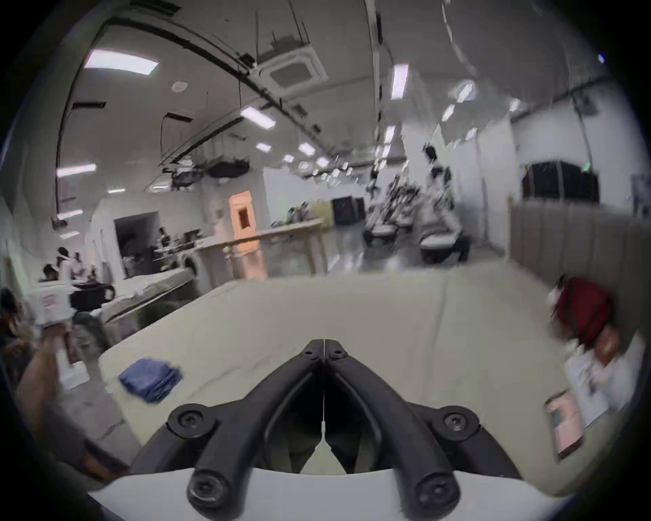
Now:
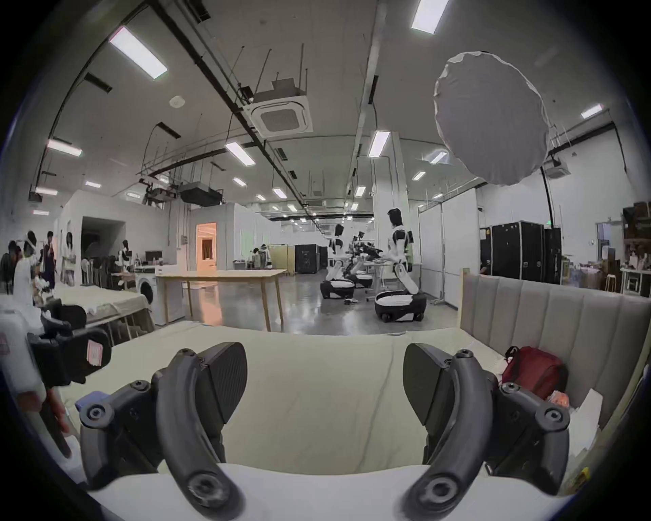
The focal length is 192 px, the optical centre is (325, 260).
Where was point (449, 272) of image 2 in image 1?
[491, 210]
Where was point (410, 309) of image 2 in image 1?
[455, 248]
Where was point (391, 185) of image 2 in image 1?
[420, 124]
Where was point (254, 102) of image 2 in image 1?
[258, 64]
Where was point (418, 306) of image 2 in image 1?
[463, 245]
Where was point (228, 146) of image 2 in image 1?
[244, 113]
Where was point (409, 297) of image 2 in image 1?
[453, 236]
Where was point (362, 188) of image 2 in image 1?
[391, 132]
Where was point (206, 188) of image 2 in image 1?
[231, 159]
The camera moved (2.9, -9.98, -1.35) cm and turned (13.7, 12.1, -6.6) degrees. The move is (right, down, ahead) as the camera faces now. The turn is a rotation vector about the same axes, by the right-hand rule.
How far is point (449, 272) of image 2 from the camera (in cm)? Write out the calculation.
In image 1: (491, 210)
Lens distortion: too large to triangulate
Depth ≈ 280.0 cm
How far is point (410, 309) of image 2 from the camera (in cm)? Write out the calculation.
In image 1: (455, 248)
Lens distortion: too large to triangulate
Depth ≈ 232.1 cm
